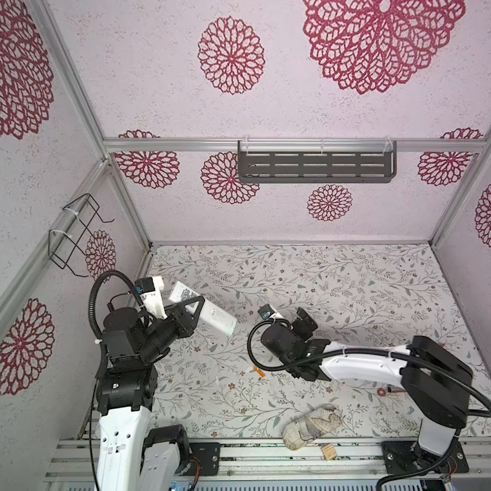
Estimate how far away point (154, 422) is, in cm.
81.3
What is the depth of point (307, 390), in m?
0.862
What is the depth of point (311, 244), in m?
1.258
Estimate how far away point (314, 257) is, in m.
1.195
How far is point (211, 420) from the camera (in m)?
0.812
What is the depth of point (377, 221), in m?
1.222
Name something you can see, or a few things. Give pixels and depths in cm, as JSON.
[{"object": "crumpled patterned cloth", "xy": [314, 423], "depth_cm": 77.6}]
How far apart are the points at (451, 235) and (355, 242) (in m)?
0.363
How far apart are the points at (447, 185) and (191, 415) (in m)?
1.123
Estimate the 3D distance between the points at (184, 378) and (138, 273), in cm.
51.7
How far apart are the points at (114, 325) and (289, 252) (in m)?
0.790
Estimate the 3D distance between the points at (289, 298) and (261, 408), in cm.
37.6
